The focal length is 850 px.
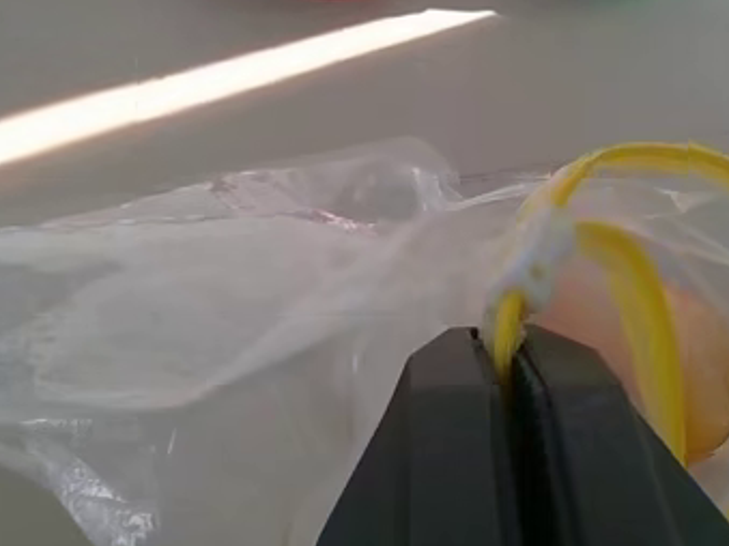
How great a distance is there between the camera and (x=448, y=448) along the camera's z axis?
6.9 centimetres

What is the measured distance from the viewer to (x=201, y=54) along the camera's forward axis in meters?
0.361

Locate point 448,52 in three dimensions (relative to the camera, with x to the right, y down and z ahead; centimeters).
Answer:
(4.1, -10.6, 41.5)

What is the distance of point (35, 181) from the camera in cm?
27.0

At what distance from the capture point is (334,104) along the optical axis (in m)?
0.348

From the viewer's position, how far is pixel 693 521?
0.063 m

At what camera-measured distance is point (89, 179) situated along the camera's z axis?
0.276 metres

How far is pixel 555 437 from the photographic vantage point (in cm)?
7.0

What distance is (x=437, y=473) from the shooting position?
0.067 meters

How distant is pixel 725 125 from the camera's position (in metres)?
0.407
